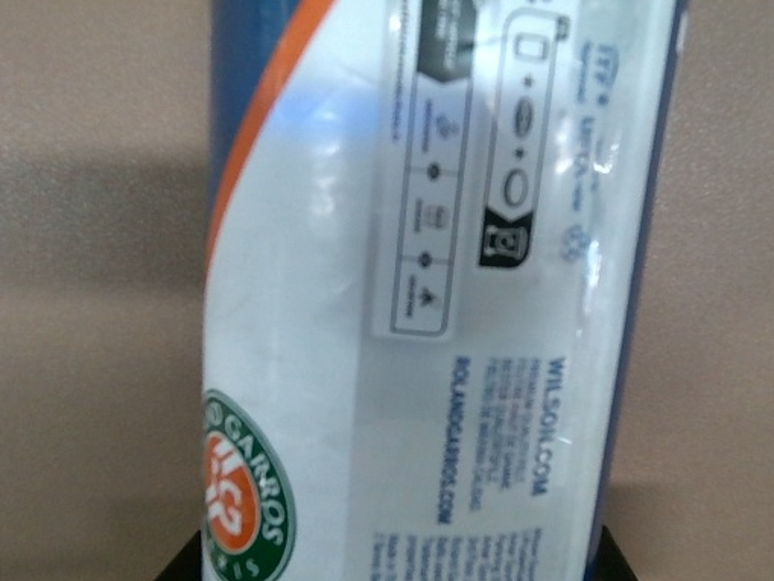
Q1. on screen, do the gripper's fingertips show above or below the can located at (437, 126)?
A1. Below.

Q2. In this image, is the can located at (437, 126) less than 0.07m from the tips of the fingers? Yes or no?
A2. No.

